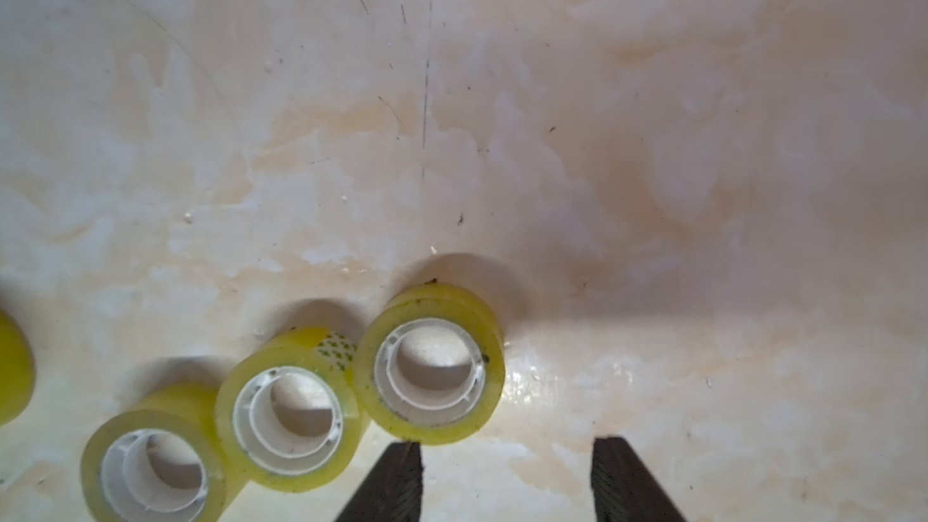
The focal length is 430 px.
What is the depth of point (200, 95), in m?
0.148
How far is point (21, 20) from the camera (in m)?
0.144
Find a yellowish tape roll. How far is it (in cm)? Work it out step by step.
Pixel: (431, 405)
Edge pixels: (377, 317), (491, 414)
Apparent size = √((491 - 377)² + (414 - 317)²) = 150 px
Real size ≈ 4.9 cm
Depth = focal length × real size / apparent size = 430 × 4.9 / 150 = 14.0 cm
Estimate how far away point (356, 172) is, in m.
0.152
